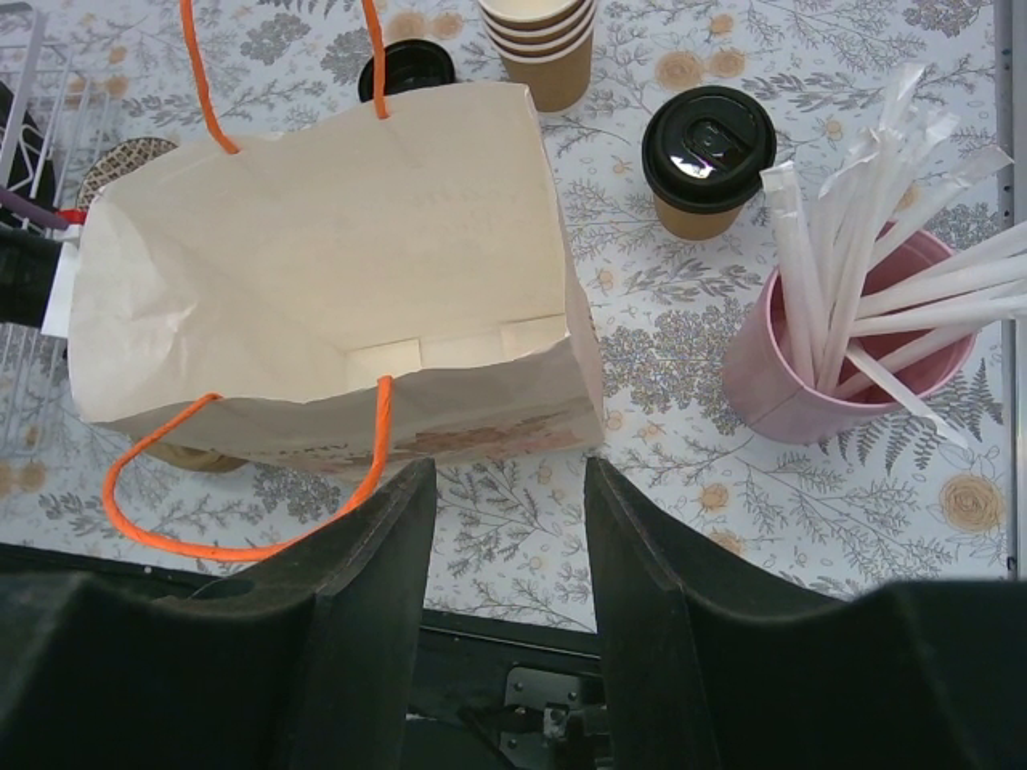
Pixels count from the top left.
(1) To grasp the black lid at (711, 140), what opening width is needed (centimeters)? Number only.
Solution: 8.7
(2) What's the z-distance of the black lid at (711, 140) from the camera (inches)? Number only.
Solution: 16.3
